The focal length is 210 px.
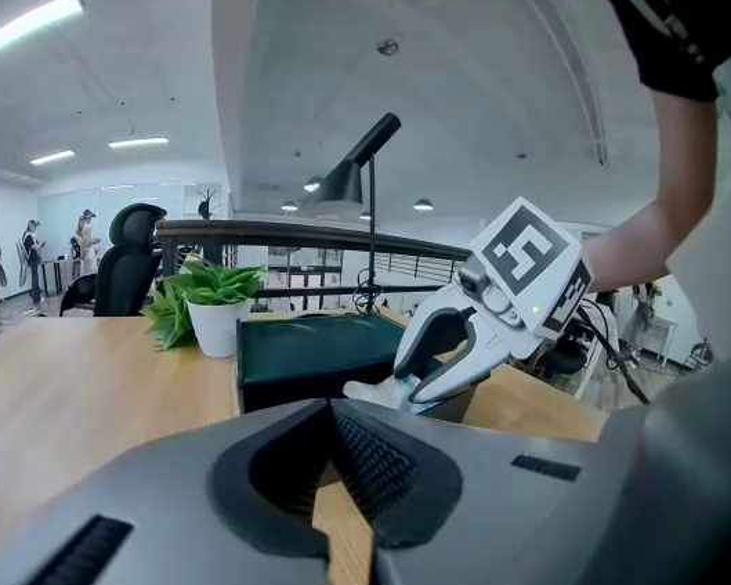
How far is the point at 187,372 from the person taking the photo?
0.230 m

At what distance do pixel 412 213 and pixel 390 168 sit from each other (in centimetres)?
202.0

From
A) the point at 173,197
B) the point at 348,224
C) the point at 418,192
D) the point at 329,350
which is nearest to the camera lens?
the point at 329,350

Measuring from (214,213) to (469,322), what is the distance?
18.194 ft

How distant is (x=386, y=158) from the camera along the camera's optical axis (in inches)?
168.65

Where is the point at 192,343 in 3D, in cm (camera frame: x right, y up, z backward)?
(-32.2, -9.7, -30.6)

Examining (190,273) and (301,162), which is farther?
(301,162)

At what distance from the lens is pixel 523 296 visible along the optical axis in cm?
13.5

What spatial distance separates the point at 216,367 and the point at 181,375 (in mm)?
55

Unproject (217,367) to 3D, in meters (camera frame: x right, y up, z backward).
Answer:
(-0.227, -0.118, -0.263)

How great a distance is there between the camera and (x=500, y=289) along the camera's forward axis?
163 millimetres

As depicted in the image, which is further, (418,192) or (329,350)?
(418,192)

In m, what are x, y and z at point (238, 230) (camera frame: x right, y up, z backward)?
(-0.399, 0.203, -0.573)

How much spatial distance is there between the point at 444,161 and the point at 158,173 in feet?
21.136

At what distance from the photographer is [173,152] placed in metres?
2.806

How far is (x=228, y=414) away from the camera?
18.6 cm

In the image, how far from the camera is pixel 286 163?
417.6 centimetres

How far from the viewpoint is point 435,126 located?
3.283m

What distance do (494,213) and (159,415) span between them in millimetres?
7879

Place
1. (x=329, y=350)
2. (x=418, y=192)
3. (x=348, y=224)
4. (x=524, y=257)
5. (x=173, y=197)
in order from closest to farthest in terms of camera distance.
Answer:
(x=524, y=257) < (x=329, y=350) < (x=173, y=197) < (x=418, y=192) < (x=348, y=224)

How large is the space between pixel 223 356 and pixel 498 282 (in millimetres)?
381

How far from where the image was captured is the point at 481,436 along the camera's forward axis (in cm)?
5.8

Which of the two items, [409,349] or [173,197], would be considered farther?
[173,197]
